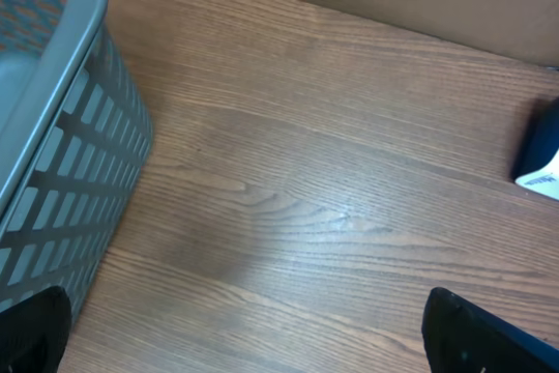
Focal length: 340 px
Centering the claw on the grey basket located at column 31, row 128 means moving it 95 millimetres left and 29 millimetres up.
Only counting the approach direction, the grey basket is forward of the fingertip plane by 76 millimetres.
